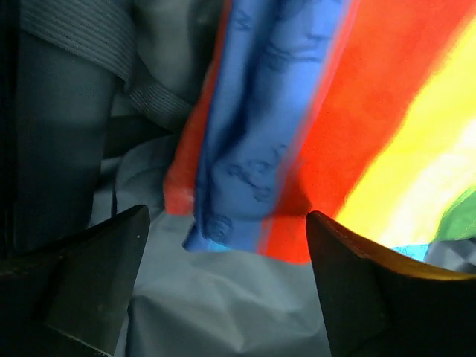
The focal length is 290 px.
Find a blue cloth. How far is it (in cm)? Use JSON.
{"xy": [278, 40], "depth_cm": 10.2}
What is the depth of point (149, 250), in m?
0.211
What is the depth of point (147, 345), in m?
0.238
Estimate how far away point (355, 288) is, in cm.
8.6
